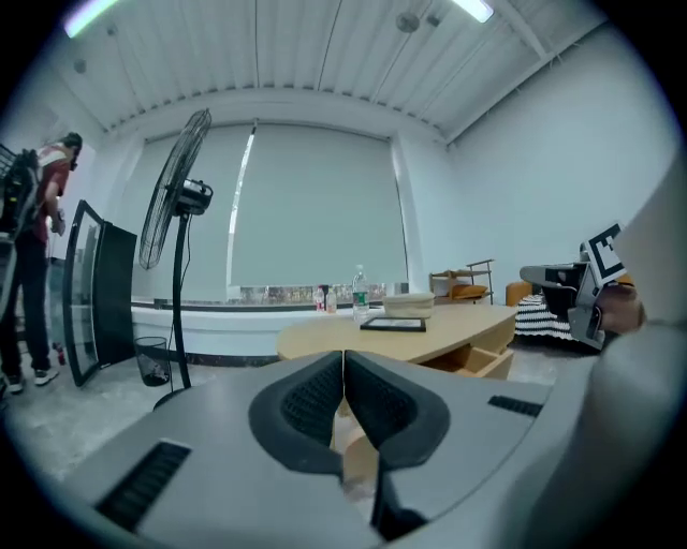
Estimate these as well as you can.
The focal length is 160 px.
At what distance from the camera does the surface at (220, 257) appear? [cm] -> About 132.4 cm.
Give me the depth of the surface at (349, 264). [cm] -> About 164.3 cm.
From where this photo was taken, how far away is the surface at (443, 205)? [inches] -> About 72.3 in.
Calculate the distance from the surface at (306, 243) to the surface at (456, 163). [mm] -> About 2763 mm.
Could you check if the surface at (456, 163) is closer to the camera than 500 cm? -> Yes.
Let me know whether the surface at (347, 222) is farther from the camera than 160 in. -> No.
